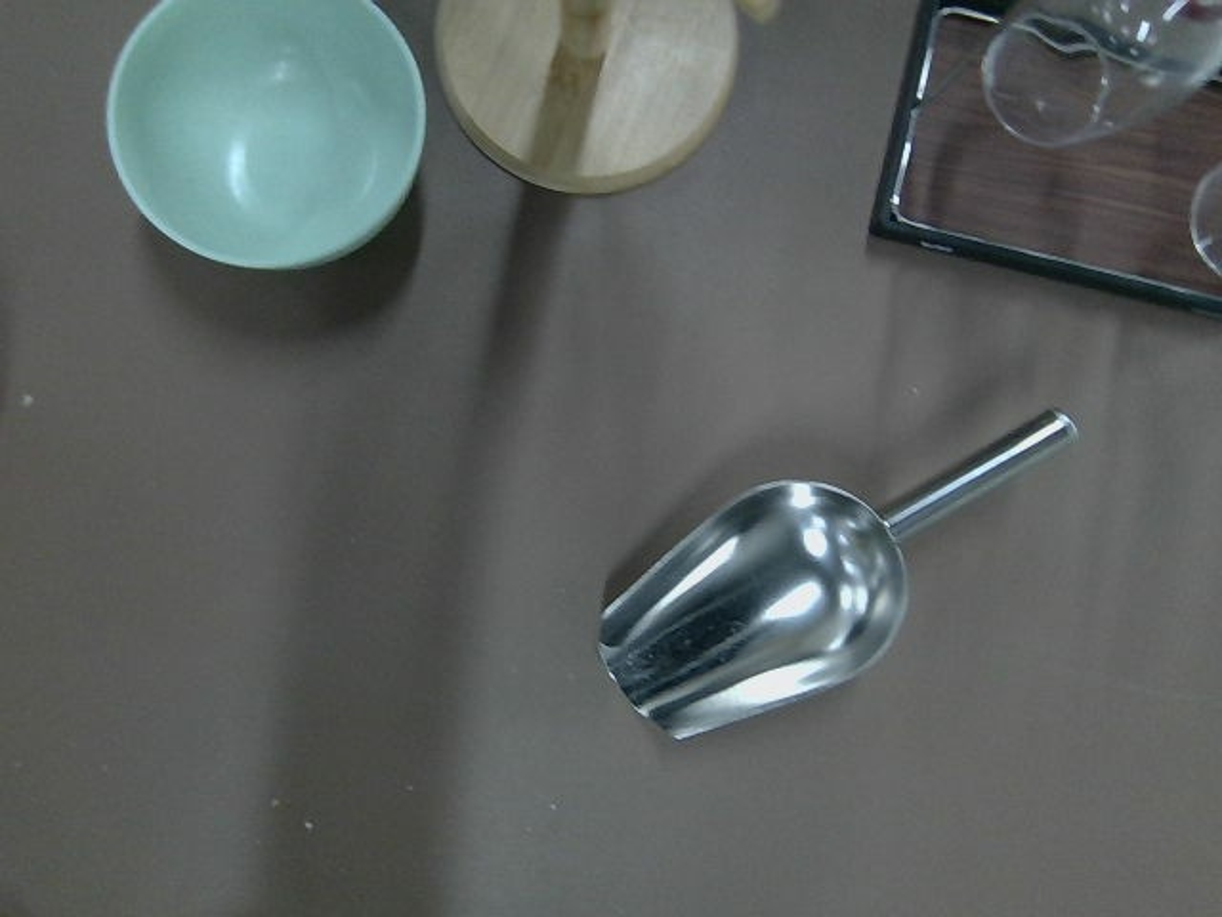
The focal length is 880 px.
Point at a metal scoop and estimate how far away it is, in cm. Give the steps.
Position in the image: (778, 600)
Endpoints: (629, 698), (1058, 412)
Apparent size = √((1058 - 629)² + (698 - 412)²) = 516 px
Real size ≈ 23.7 cm
Depth = focal length · real size / apparent size = 880 · 23.7 / 516 = 40.4 cm
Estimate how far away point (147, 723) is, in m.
0.422
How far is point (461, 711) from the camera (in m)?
0.430
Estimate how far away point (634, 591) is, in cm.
42.0
